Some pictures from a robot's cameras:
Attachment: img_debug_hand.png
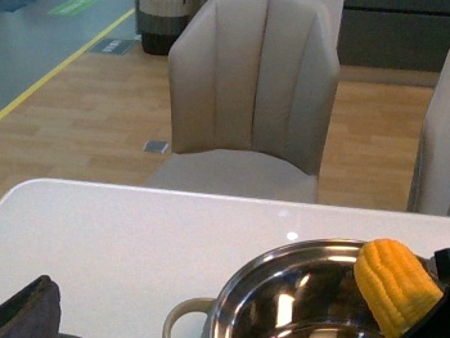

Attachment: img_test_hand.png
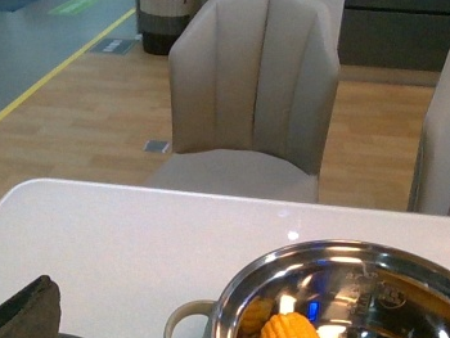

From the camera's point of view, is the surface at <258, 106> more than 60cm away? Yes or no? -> Yes
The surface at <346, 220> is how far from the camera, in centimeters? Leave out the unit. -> 77.1
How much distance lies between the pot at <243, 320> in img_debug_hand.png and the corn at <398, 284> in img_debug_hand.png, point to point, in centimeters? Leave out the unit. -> 14.0
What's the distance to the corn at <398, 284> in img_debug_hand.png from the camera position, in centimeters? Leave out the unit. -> 32.4
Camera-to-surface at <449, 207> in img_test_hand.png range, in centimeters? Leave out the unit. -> 116.7
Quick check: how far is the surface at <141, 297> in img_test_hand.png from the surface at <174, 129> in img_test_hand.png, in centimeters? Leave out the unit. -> 96.4
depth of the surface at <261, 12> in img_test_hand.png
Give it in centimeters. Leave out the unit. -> 142.9
